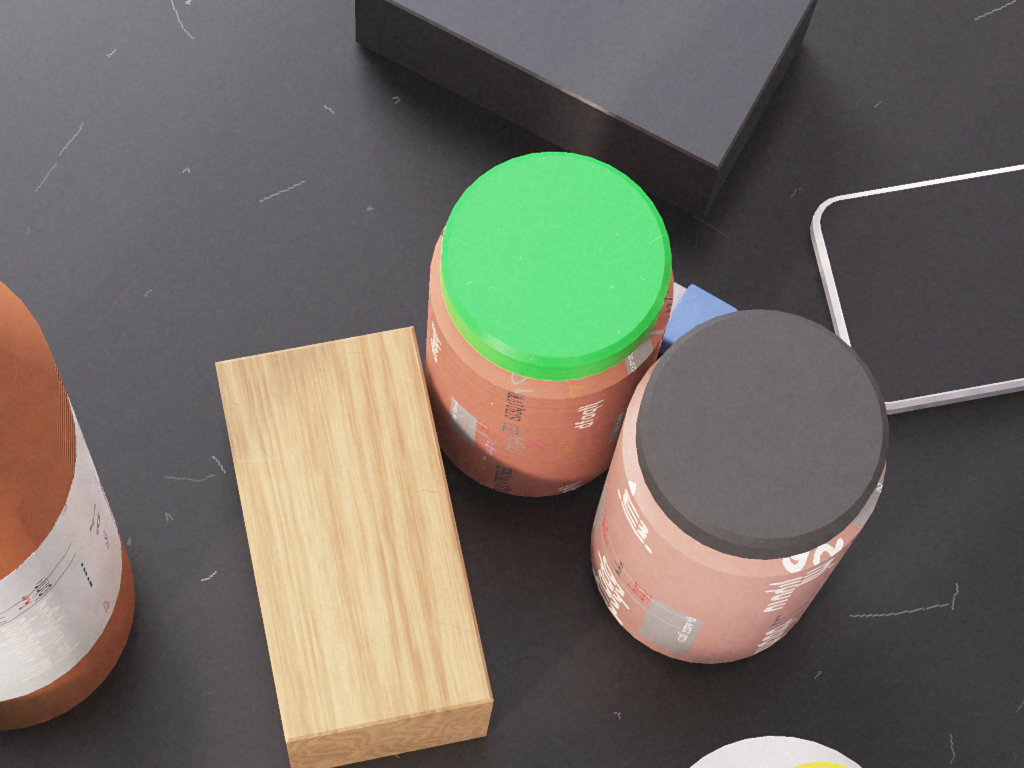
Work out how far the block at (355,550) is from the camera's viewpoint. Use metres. 0.692 m or so.
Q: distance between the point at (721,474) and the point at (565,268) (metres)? It comes to 0.070 m.
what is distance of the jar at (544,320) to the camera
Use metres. 0.645 m.
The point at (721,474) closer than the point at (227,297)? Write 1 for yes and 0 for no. 1
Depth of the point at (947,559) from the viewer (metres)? That's 0.755 m.
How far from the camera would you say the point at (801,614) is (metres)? 0.726 m or so.
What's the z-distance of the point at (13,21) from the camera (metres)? Roughly 0.795 m.
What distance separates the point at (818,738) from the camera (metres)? 0.735 m, roughly.
